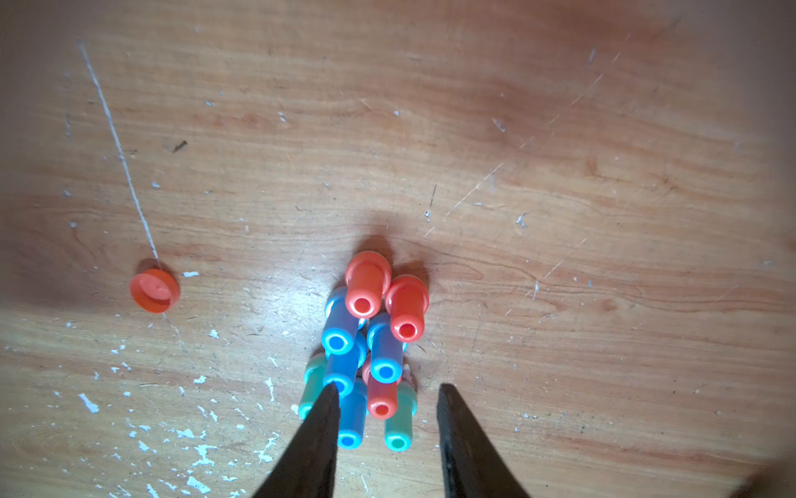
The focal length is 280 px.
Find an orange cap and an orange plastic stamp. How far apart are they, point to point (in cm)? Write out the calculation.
Orange cap: pixel (153, 286), depth ≈ 17.8 cm
Orange plastic stamp: pixel (407, 294), depth ≈ 15.3 cm
Gap across the image ≈ 16.0 cm
Depth gap = 17.8 - 15.3 = 2.5 cm
Straight-line distance = √(gap across the image² + depth gap²) = √(16.0² + 2.5²) = 16.2 cm
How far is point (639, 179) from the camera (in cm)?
14.5
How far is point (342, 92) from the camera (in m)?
0.14
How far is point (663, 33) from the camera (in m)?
0.12
